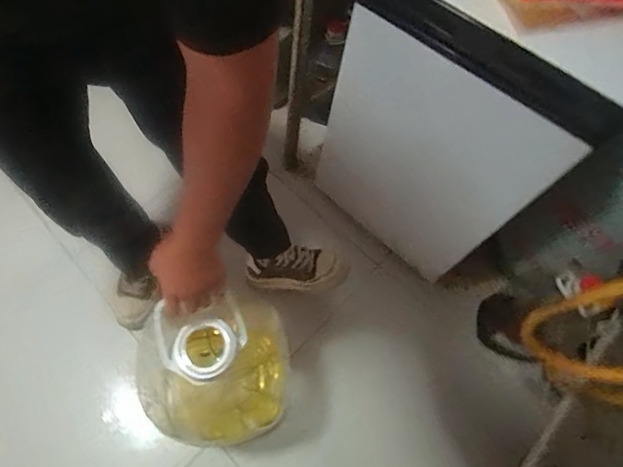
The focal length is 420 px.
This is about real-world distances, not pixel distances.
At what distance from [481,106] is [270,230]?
1.724ft

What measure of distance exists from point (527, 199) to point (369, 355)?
66.3 centimetres

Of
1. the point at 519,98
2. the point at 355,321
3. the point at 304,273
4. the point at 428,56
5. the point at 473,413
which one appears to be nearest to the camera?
the point at 519,98

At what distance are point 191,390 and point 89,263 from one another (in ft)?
1.41

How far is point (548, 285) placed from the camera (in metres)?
1.11

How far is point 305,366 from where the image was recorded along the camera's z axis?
1.12 metres

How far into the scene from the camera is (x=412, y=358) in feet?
4.01

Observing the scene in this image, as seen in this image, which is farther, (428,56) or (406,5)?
(428,56)

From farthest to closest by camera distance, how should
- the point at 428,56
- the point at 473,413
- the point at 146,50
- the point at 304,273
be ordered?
the point at 473,413
the point at 304,273
the point at 428,56
the point at 146,50

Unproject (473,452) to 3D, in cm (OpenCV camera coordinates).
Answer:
(37.7, 51.8, 109.6)

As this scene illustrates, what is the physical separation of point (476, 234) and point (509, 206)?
0.10 meters

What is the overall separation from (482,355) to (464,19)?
899 mm

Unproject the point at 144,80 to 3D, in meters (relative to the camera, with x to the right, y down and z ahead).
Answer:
(-0.261, -0.239, 0.610)

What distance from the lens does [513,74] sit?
631 millimetres

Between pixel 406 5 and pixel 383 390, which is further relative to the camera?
pixel 383 390

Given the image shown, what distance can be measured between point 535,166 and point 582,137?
92mm

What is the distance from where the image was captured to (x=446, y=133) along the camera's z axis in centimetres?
81.8

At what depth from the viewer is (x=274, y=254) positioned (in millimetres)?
1005

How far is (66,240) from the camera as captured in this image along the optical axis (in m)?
1.09

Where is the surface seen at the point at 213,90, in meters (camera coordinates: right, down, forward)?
(-0.088, -0.128, 0.359)

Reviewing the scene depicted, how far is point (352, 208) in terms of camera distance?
1212mm

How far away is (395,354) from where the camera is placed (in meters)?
1.24

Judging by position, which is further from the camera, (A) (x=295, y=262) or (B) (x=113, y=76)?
(A) (x=295, y=262)
